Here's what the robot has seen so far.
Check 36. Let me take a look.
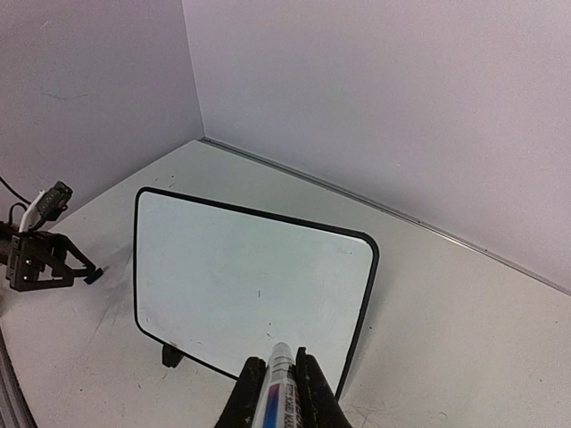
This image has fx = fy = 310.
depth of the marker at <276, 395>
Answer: Somewhere near 7.1 cm.
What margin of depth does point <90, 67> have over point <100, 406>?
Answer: The gap is 25.6 cm.
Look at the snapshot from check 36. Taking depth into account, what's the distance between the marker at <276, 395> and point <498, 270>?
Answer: ~55.7 cm
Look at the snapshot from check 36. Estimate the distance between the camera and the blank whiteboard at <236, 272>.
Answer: Roughly 31.9 cm.
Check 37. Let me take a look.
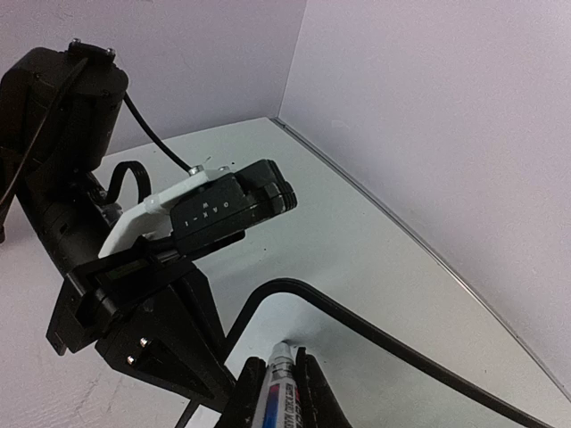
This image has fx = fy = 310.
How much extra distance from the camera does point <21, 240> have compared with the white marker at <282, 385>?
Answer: Close to 23.9 cm.
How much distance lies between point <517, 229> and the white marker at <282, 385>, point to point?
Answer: Close to 46.3 cm.
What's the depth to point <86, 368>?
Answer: Its depth is about 24.0 cm.
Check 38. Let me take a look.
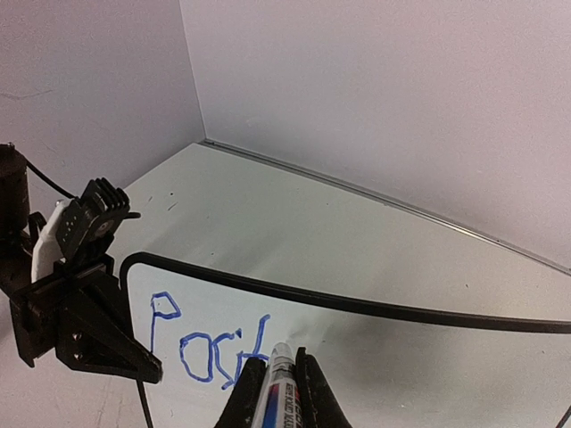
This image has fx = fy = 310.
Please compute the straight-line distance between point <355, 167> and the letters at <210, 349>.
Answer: The distance is about 45.2 cm.
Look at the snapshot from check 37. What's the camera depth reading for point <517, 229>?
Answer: The camera is 36.7 cm from point <517, 229>.
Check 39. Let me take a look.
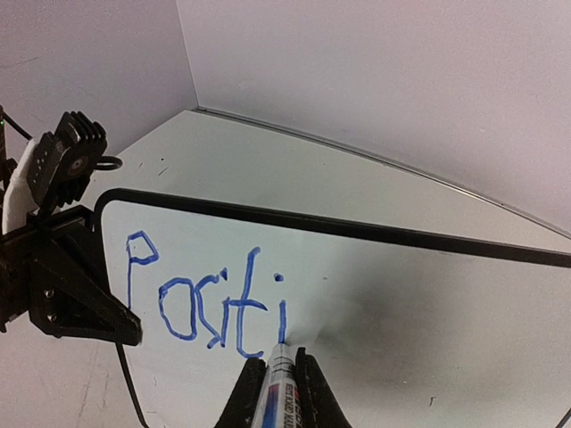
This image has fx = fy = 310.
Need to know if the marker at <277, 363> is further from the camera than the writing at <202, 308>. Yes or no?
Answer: no
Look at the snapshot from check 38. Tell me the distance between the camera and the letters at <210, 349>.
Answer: Close to 16.3 cm.
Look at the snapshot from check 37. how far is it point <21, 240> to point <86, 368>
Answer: I'd say 20.9 cm.
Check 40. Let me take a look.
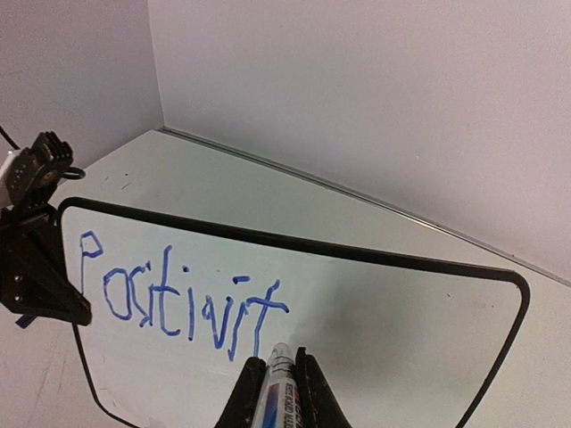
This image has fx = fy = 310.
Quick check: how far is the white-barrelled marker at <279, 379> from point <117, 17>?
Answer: 74.5 cm or so.
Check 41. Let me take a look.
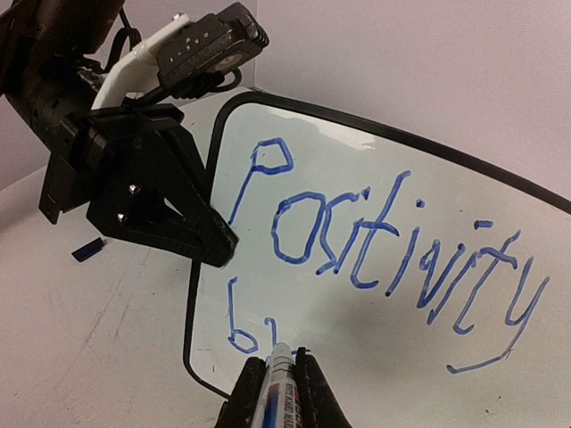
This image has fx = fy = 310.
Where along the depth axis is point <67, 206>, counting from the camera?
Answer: It's roughly 14.0 cm from the lens.
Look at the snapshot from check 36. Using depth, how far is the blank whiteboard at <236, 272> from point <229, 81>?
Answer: ~59.1 cm
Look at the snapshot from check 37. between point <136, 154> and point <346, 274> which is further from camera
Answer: Looks like point <136, 154>.
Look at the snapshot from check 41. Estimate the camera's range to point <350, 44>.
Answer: 50.4 cm from the camera.
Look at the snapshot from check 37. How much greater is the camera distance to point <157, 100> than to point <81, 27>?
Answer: Looks like 17.4 cm.
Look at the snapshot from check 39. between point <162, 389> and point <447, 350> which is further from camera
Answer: I'd go with point <162, 389>.
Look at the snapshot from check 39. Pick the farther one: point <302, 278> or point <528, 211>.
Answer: Point <528, 211> is more distant.
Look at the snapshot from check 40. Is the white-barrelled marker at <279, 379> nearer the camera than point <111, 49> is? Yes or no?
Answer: yes
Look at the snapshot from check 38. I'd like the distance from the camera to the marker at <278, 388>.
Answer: Approximately 7.1 cm.
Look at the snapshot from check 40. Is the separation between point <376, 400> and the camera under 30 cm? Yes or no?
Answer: yes
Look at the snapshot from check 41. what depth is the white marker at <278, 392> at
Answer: I'd estimate 7.1 cm.
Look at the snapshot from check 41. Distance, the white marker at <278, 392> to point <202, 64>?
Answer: Approximately 13.8 cm.
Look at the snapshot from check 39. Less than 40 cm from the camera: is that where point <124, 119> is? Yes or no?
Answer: no
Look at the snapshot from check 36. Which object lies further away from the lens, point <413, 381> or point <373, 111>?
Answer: That's point <373, 111>.
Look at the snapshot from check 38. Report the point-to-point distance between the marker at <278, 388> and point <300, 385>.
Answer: Estimated: 0.7 cm.
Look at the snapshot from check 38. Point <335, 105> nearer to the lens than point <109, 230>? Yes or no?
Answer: no
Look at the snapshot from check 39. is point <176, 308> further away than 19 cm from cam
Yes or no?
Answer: no
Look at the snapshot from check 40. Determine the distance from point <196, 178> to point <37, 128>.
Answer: About 35.9 cm, straight-line.
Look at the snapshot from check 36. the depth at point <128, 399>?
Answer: It's 33.2 cm away.
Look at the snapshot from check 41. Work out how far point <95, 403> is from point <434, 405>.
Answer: Estimated: 27.2 cm.
